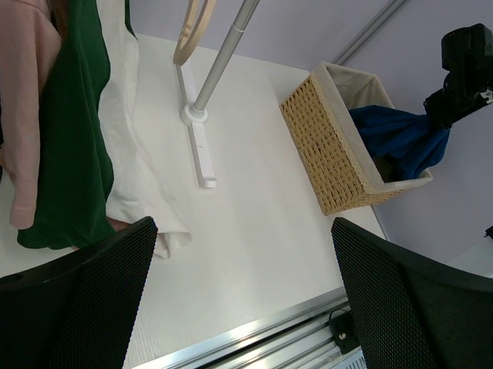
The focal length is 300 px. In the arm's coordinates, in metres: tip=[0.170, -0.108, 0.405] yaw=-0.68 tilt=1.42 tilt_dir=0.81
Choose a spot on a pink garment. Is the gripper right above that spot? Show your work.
Pink garment: pixel (29, 38)
Spot straight below the gripper: (114, 315)
Offset right in the picture ≈ -0.128 m
Offset up in the picture ≈ 0.105 m
Picture right, in the arm's axes = (cos(yaw), sin(yaw)) = (cos(-0.68), sin(-0.68)) = (0.778, -0.629)
Picture up, in the arm's axes = (-sin(yaw), cos(yaw)) = (0.629, 0.778)
Move = offset right × picture right + offset up × picture up = -0.128 × (0.778, -0.629) + 0.105 × (0.629, 0.778) = (-0.034, 0.162) m
New position = tip + move = (0.170, -0.108) + (-0.034, 0.162) = (0.136, 0.054) m
Length of the move = √((-0.034)² + 0.162²) = 0.166 m
Lined up (within 0.02 m)? 0.166 ≥ 0.02, so no
